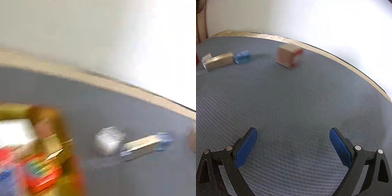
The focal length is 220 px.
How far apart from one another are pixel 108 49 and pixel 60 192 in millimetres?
452

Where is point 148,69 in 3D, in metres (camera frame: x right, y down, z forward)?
(0.152, -0.089, 0.651)

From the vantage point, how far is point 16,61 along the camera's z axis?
1.954ft

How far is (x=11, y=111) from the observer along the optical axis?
33.3 centimetres

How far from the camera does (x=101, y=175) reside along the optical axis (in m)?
0.331

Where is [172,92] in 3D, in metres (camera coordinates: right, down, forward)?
(0.235, -0.028, 0.679)

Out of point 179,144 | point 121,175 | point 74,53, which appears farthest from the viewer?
point 74,53

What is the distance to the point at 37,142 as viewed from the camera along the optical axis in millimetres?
320

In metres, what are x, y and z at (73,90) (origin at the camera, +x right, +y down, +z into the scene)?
(-0.057, -0.018, 0.536)

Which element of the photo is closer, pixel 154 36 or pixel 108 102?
pixel 108 102

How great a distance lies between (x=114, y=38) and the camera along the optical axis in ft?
2.013

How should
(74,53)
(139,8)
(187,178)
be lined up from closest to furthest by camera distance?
(187,178)
(139,8)
(74,53)

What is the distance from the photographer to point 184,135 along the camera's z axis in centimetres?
51.3

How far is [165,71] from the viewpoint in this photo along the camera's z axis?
651 mm

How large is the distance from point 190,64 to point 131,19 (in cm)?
21.3

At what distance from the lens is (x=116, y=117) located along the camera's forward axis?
485 millimetres

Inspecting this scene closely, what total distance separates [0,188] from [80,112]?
0.887 ft

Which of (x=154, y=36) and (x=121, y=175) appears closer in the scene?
(x=121, y=175)

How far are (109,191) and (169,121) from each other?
30.1cm

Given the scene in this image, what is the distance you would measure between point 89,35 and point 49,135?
0.372 metres

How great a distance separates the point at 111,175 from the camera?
0.336 meters

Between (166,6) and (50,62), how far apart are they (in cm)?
37.2

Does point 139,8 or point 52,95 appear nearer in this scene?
point 52,95
